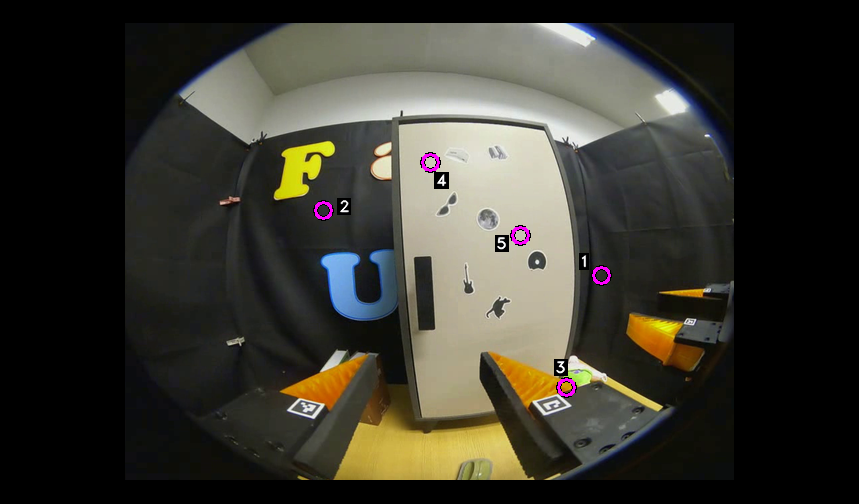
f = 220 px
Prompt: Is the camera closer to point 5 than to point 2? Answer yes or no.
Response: Yes

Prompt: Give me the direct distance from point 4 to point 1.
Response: About 44.1 in

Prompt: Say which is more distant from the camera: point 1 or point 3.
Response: Point 1

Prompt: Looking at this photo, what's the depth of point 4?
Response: About 15.4 in

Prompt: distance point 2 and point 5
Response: About 29.1 in

